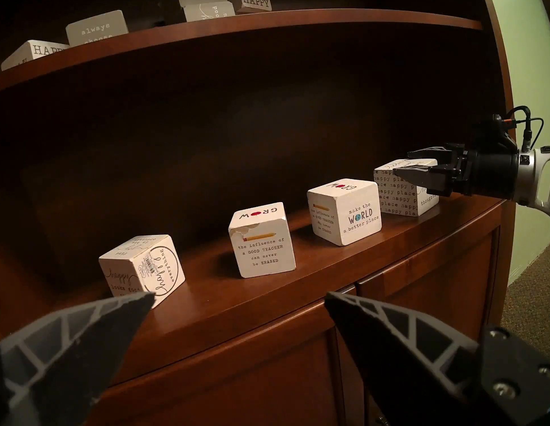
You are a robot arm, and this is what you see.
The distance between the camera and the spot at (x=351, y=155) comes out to 70.2 cm.
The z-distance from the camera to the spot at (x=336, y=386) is 40.6 cm.
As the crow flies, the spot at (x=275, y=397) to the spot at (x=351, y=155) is 55.8 cm.
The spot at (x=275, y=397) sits 36.1 cm from the camera.
